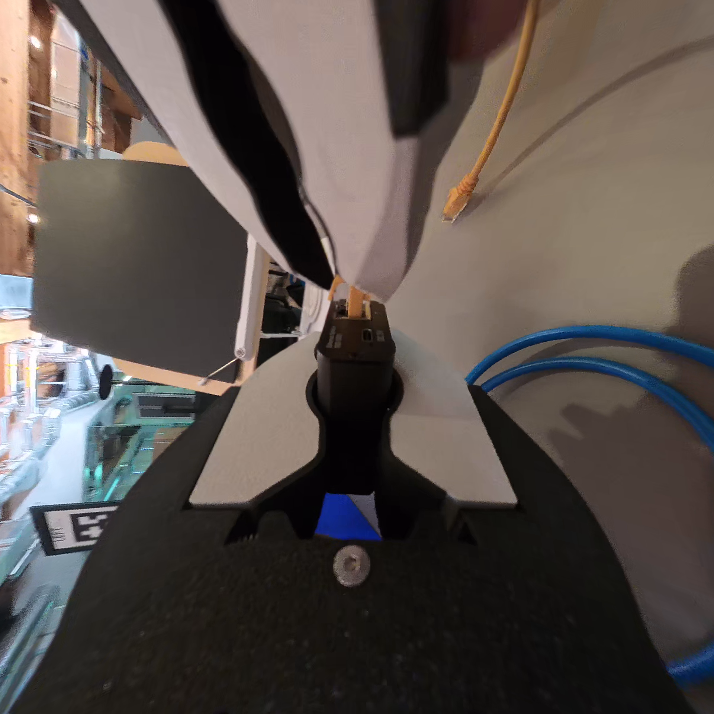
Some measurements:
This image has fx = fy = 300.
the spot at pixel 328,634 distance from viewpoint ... 0.04 metres
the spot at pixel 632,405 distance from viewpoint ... 0.13 metres
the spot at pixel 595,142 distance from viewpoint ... 0.15 metres
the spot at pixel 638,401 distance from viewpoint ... 0.13 metres
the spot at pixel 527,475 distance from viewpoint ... 0.07 metres
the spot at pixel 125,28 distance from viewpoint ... 0.06 metres
